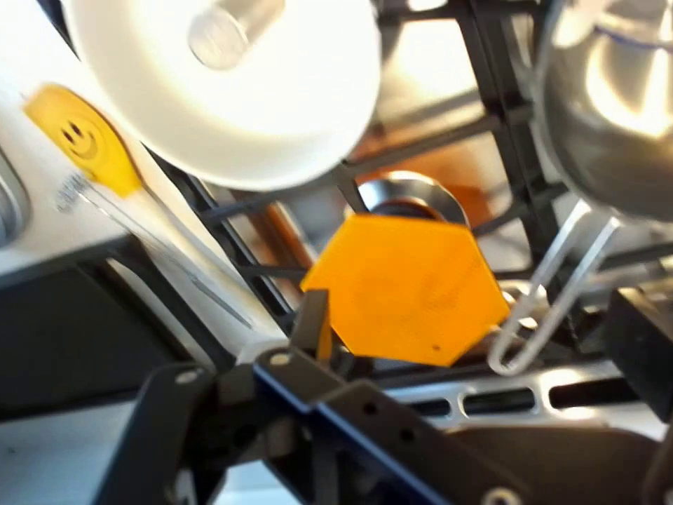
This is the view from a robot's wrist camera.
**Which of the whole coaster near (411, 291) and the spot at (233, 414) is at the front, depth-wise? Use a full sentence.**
In this photo, of the whole coaster near (411, 291) and the spot at (233, 414), the one closer to the camera is the spot at (233, 414).

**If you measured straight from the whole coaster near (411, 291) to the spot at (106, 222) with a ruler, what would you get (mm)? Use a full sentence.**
The 3D distance between the whole coaster near (411, 291) and the spot at (106, 222) comes to 320 mm.

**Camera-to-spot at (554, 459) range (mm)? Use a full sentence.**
From the viewpoint of this photo, the spot at (554, 459) is 86 mm away.

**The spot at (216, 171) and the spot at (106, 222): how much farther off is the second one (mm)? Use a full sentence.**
Depth-wise, the spot at (106, 222) exceeds the spot at (216, 171) by 179 mm.

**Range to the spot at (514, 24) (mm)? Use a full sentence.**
The spot at (514, 24) appears at a camera distance of 345 mm.

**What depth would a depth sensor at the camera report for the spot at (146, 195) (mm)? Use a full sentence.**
The z-distance from the camera to the spot at (146, 195) is 501 mm.

